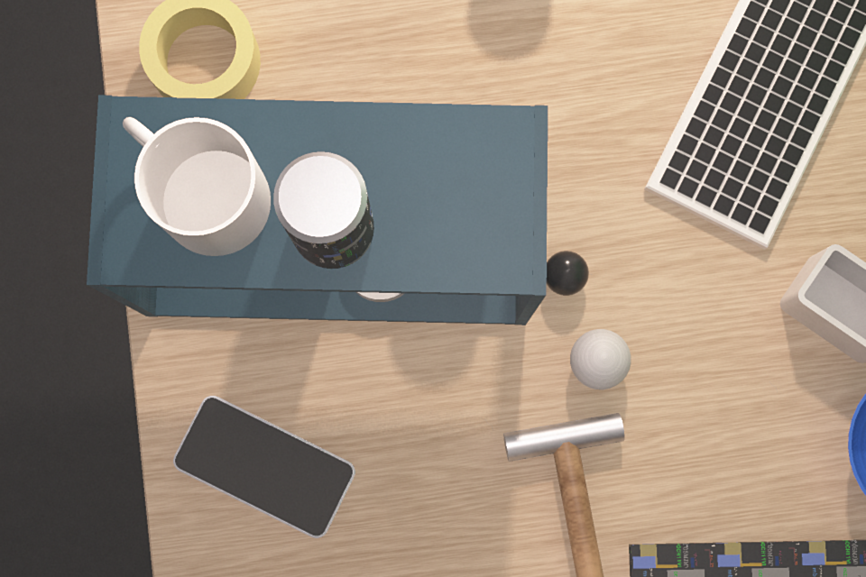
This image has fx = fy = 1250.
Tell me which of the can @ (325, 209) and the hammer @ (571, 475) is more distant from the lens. hammer
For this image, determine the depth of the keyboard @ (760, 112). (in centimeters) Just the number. 121.4
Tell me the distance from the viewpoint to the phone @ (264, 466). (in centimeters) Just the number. 117.0
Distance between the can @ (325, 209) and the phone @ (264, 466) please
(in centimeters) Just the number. 38.0
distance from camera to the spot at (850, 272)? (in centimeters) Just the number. 117.8
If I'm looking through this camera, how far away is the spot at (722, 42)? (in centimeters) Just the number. 122.4
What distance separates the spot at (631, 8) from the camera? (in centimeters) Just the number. 124.3
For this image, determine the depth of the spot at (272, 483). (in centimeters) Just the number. 116.8
